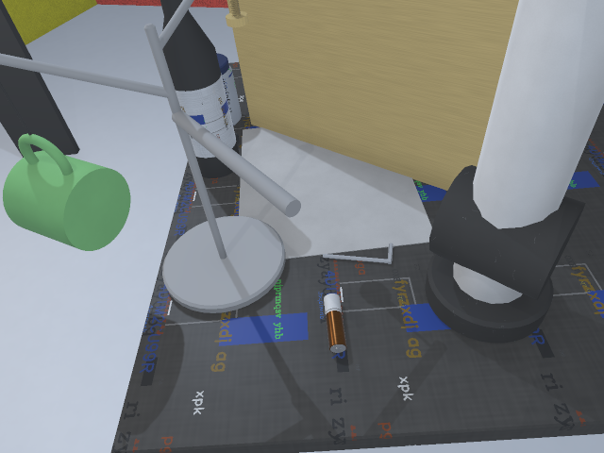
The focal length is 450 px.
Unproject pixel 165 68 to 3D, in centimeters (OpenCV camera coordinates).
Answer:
(-11.9, -13.8, 39.0)

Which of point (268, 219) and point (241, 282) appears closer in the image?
point (241, 282)

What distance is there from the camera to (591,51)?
0.939 ft

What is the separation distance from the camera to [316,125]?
717mm

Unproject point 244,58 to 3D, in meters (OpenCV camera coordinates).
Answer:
(-0.092, -0.271, 0.721)

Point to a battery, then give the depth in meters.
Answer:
(334, 324), 0.477 meters

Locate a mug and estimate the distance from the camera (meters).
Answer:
(65, 196), 0.424 meters

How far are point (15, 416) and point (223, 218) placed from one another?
969mm

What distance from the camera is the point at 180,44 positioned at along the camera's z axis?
57.2 cm

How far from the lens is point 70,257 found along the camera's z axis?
1.56 meters

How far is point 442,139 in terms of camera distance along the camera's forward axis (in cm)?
59.1

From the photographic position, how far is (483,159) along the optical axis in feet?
1.25

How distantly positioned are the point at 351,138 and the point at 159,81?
2.11 meters

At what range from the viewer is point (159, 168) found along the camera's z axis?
1890mm

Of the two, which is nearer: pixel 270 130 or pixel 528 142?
pixel 528 142

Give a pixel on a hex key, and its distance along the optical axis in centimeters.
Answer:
(362, 258), 55.5 centimeters

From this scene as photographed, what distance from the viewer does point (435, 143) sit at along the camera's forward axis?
602 millimetres

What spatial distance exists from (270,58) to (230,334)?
16.68 inches

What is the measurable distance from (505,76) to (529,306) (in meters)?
0.24
